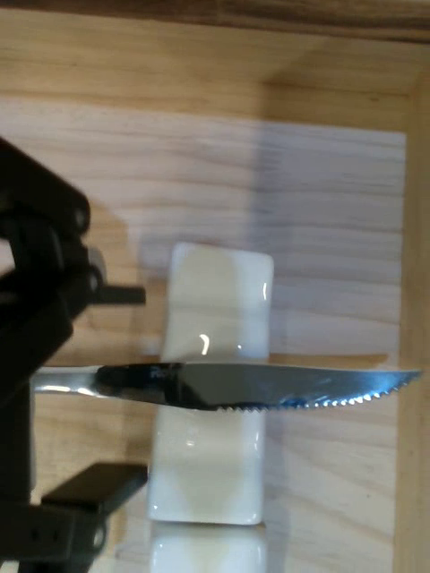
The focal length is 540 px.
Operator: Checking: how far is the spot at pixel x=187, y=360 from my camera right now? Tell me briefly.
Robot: Maybe 20.8cm.
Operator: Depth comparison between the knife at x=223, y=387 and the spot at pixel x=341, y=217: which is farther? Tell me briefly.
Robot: The spot at pixel x=341, y=217 is further away.
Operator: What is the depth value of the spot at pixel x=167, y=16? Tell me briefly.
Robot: Estimated at 15.3cm.
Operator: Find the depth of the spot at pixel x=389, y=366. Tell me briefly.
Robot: Looks like 22.9cm.
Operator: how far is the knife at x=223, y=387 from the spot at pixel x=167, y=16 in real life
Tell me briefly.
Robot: Estimated: 12.4cm.
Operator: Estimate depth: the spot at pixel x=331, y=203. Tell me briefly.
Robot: Estimated at 24.3cm.
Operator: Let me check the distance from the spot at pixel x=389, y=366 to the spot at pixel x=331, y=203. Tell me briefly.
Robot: ~7.5cm
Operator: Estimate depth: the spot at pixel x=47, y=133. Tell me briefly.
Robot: It's roughly 25.0cm from the lens.
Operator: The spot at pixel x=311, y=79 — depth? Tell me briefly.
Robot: 24.7cm or so.
